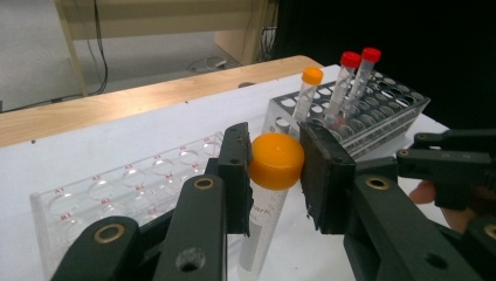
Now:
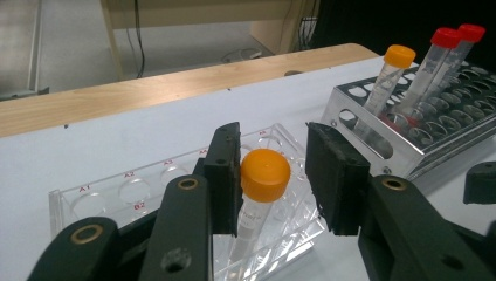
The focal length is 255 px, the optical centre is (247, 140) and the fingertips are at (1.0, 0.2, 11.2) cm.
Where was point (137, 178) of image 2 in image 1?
[103, 180]
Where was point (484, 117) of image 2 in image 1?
[385, 119]
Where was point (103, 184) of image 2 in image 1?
[75, 186]
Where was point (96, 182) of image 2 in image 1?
[68, 185]
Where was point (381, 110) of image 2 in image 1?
[307, 117]
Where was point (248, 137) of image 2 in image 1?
[195, 144]
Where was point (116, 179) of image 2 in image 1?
[86, 182]
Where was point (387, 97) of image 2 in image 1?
[309, 107]
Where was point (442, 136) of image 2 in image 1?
[349, 136]
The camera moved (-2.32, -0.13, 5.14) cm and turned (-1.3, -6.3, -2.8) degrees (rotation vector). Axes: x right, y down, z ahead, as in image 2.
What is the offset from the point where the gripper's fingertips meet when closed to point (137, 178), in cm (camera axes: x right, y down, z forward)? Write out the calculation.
Match in image 1: (103, 180)
Lens distortion: small, but there's too little parallax to triangulate reliably
Estimated depth ≈ 15.3 cm
Right of the camera = (x - centre x) · depth / focal length = (137 - 247) · 15.3 / 255 = -6.6 cm
Down from the camera = (y - centre y) · depth / focal length = (178 - 140) · 15.3 / 255 = 2.3 cm
From the fingertips = (right, down, depth) - fingertips = (-6.6, 2.3, 15.3) - (1.0, 0.2, 11.2) = (-7.6, 2.1, 4.1) cm
Between the fingers? no
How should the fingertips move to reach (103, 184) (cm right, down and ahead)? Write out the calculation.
Match in image 1: (75, 186)
Lens distortion: small, but there's too little parallax to triangulate reliably
Estimated depth ≈ 14.7 cm
Right of the camera = (x - centre x) · depth / focal length = (103 - 247) · 14.7 / 255 = -8.3 cm
Down from the camera = (y - centre y) · depth / focal length = (184 - 140) · 14.7 / 255 = 2.5 cm
From the fingertips = (right, down, depth) - fingertips = (-8.3, 2.5, 14.7) - (1.0, 0.2, 11.2) = (-9.3, 2.3, 3.5) cm
Between the fingers? no
